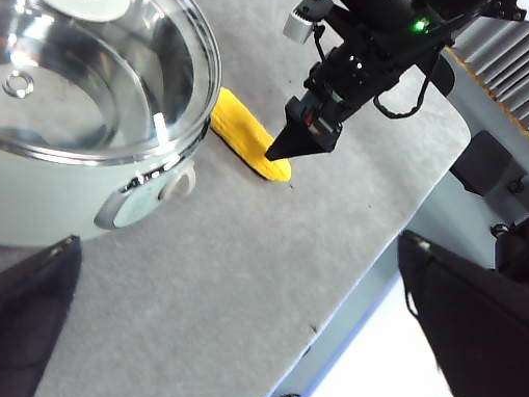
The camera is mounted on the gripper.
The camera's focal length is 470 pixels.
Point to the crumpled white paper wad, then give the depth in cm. I can't find the crumpled white paper wad in this picture.
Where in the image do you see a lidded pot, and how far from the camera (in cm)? (x=26, y=174), 27 centimeters
